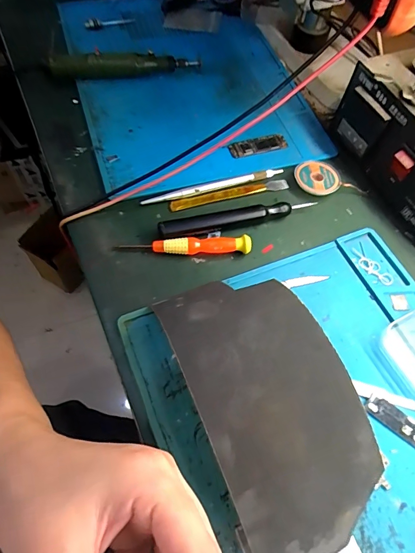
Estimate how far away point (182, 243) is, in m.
0.316
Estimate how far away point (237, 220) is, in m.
0.332
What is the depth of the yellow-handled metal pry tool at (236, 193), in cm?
35.8
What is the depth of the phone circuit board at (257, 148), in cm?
39.6
